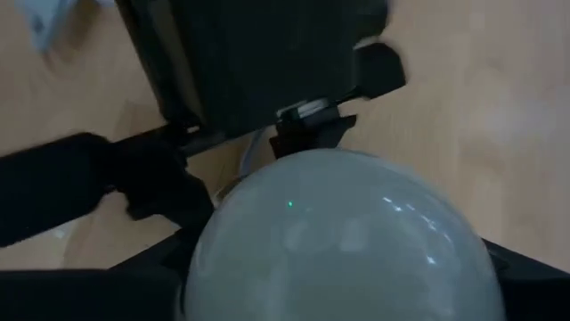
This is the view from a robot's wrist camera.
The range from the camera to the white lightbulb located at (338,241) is 5.9 cm.
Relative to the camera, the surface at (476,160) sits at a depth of 24.0 cm.
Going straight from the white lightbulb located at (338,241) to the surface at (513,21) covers 34.4 cm.
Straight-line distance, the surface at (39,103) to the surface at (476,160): 32.9 cm.
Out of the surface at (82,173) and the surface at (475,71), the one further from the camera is the surface at (475,71).
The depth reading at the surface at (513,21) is 28.2 cm.
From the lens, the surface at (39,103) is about 19.0 cm away.
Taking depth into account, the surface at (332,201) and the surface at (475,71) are 27.0 cm apart.
